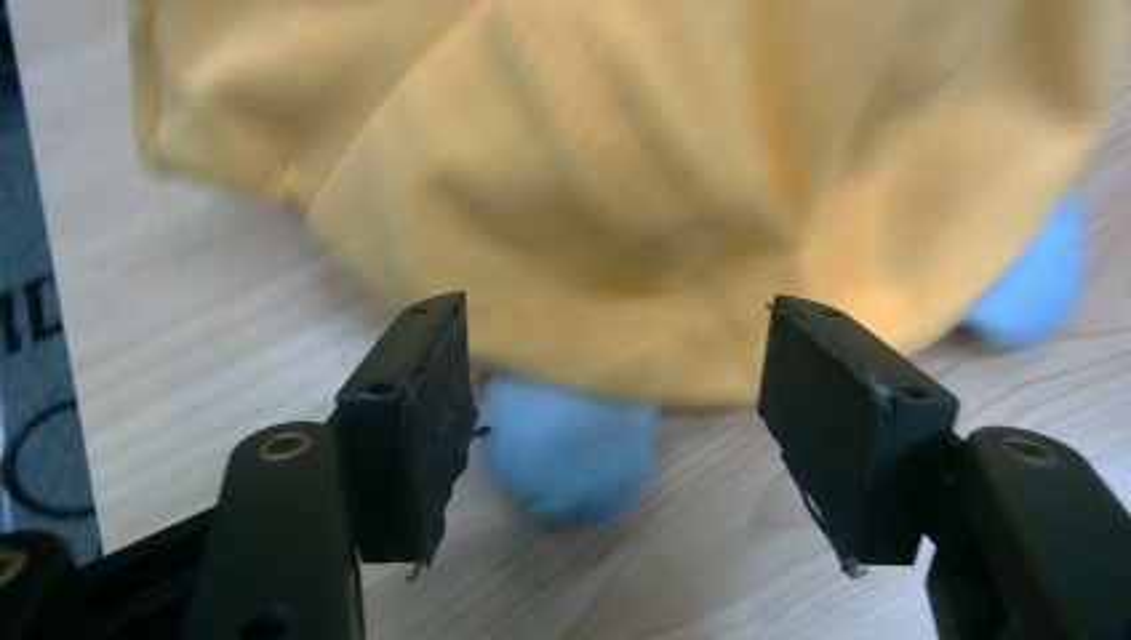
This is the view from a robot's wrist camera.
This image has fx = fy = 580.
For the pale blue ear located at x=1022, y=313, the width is 0.018 metres.
